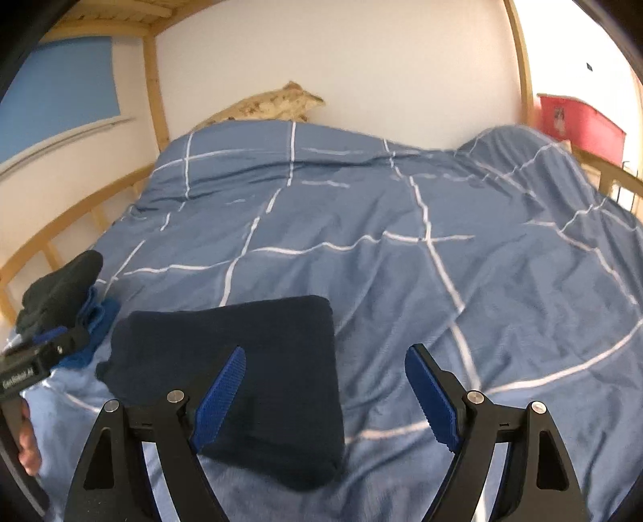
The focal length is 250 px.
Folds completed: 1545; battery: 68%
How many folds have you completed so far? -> 1545 folds
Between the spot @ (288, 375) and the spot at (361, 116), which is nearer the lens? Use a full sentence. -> Comparing the spot at (361, 116) and the spot @ (288, 375), the smaller distance from the camera belongs to the spot @ (288, 375).
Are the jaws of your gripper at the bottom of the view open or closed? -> Open
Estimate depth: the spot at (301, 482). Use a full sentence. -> The distance from the camera to the spot at (301, 482) is 12.1 centimeters.
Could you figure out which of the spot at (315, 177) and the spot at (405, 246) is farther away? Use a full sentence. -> Looking at the spot at (315, 177) and the spot at (405, 246), the one further back is the spot at (315, 177).
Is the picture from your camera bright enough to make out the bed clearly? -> Yes, the scene is well lit and the bed is easy to make out.
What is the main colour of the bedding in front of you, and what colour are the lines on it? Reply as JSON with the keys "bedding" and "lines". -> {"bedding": "blue", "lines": "white"}
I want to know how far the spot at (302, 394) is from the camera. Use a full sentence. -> The camera's distance to the spot at (302, 394) comes out to 16.9 centimeters.
